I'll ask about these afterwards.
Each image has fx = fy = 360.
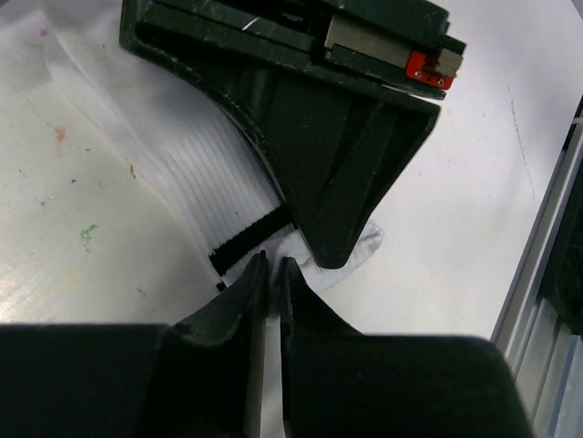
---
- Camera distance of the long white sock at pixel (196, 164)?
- 15.7 centimetres.
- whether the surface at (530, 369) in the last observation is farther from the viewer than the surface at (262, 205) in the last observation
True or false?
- True.
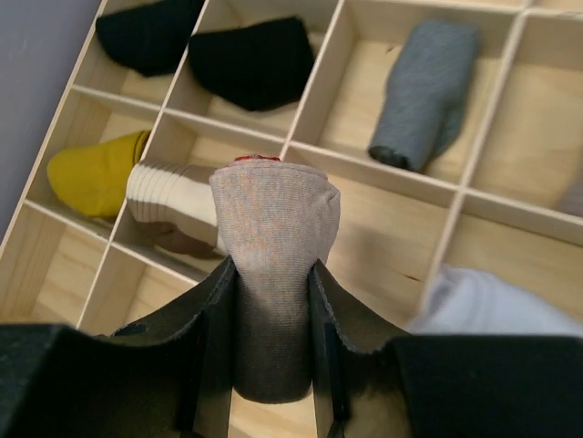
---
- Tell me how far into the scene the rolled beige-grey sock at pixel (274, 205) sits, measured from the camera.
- 12.4 centimetres.
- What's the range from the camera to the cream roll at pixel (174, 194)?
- 25.1 centimetres.
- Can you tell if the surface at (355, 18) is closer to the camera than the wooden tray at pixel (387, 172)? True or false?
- False.
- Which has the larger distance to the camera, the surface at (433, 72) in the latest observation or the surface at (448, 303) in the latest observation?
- The surface at (433, 72) in the latest observation.
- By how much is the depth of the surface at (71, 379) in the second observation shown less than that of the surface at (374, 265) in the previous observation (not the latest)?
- 16.3 centimetres.
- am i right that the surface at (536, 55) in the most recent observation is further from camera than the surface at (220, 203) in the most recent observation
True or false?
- True.
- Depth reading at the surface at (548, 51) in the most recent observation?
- 22.1 centimetres.
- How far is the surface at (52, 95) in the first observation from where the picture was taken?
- 13.6 centimetres.
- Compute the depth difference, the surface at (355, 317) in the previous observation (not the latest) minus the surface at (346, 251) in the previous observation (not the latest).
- 3.4 centimetres.
